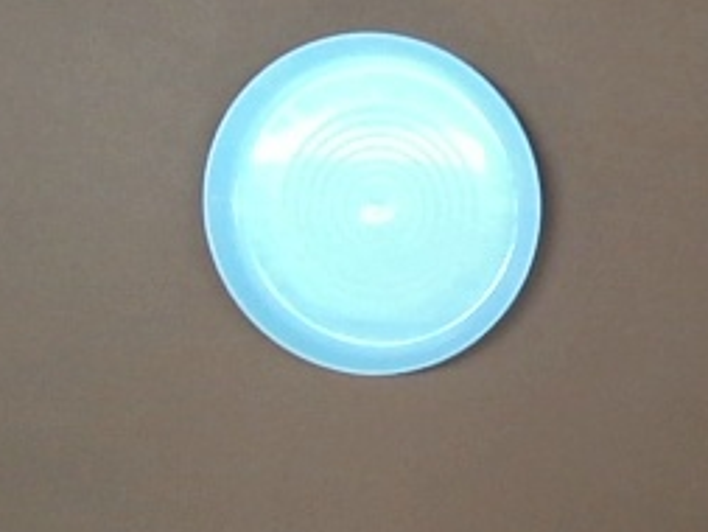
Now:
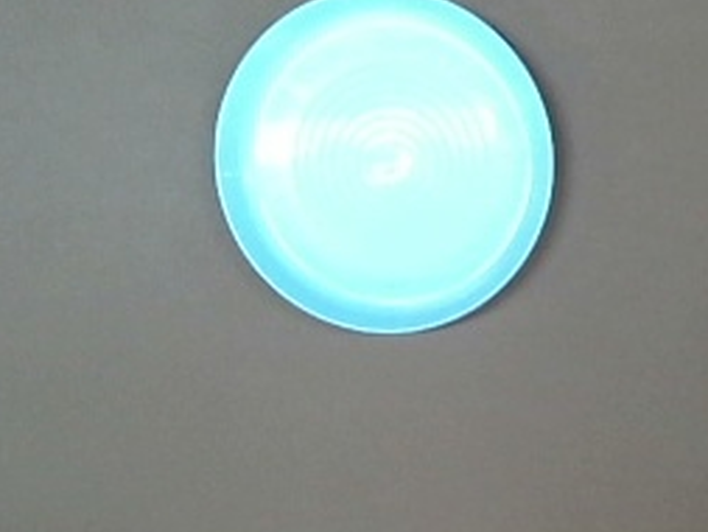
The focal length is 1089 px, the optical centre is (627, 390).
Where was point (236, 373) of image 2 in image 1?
[193, 388]
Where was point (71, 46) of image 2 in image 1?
[79, 42]
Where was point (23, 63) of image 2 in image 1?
[29, 51]
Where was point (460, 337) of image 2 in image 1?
[421, 385]
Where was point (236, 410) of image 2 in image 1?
[187, 424]
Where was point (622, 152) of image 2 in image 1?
[608, 230]
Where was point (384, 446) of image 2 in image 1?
[330, 481]
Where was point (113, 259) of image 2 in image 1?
[87, 256]
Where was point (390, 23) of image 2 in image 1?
[399, 71]
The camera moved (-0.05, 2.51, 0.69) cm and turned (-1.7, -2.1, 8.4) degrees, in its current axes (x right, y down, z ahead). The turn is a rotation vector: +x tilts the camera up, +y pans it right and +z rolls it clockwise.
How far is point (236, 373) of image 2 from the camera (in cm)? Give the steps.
Same point in image 1: (193, 388)
Lens distortion: small
With the camera's turn undone = (193, 388) rotated by (1.7, 2.1, -8.4) degrees = (241, 416)
Shift in y = 416 - 373 = 43 px
Pixels from centre = 416 - 390 = 26 px
Depth = (focal length * move down - pixels from centre * move ahead) / shift = (1089 * 2.51 - 26 * 0.69) / 43 = (2733.39 - 17.94) / 43 = 2715.45 / 43 = 63.1 cm
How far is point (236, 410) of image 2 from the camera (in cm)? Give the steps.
Same point in image 1: (187, 424)
Lens distortion: small
With the camera's turn undone = (187, 424) rotated by (1.7, 2.1, -8.4) degrees = (240, 452)
Shift in y = 452 - 410 = 42 px
Pixels from centre = 452 - 390 = 62 px
Depth = (focal length * move down - pixels from centre * move ahead) / shift = (1089 * 2.51 - 62 * 0.69) / 42 = (2733.39 - 42.78) / 42 = 2690.61 / 42 = 64.1 cm
